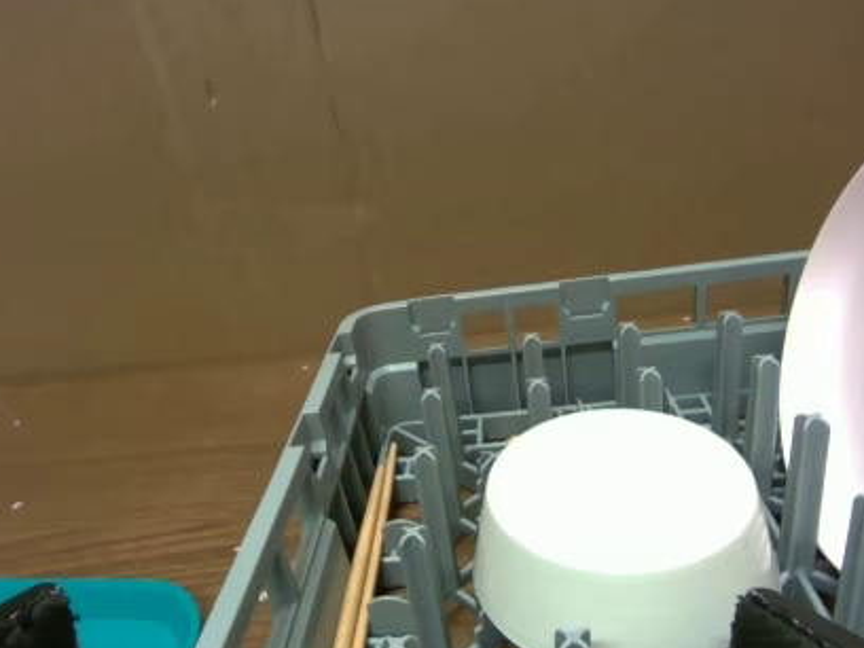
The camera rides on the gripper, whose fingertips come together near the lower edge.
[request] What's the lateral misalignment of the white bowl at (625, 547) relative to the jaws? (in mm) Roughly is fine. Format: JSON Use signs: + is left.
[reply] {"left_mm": -74}
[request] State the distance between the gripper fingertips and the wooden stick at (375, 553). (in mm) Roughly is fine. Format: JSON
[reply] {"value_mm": 267}
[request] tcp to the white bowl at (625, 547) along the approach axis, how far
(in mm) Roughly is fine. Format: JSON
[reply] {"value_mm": 111}
